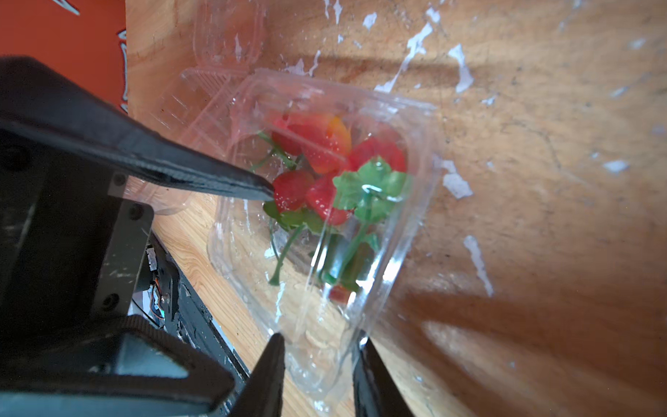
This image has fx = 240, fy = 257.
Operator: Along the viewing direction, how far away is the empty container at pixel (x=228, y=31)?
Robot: about 188 mm
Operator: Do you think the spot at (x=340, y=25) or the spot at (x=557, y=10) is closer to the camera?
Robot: the spot at (x=557, y=10)
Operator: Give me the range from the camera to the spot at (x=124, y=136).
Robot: about 72 mm
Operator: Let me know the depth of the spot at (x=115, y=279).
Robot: about 107 mm
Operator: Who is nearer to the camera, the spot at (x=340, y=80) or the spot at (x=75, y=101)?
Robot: the spot at (x=75, y=101)
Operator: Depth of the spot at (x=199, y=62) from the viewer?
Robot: about 228 mm
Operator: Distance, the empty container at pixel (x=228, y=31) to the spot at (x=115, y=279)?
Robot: about 180 mm
